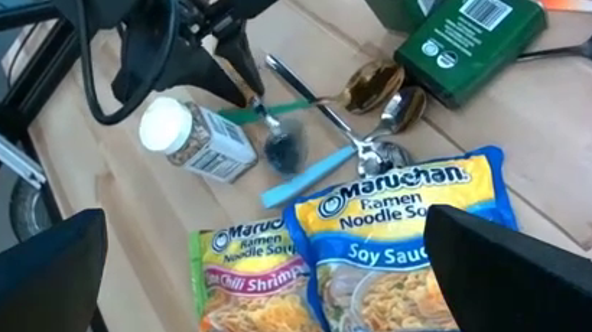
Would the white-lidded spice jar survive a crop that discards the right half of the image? yes
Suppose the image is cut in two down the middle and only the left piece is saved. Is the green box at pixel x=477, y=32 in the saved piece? no
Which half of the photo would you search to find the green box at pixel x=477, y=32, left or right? right
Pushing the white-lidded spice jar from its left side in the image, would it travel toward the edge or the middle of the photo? the middle
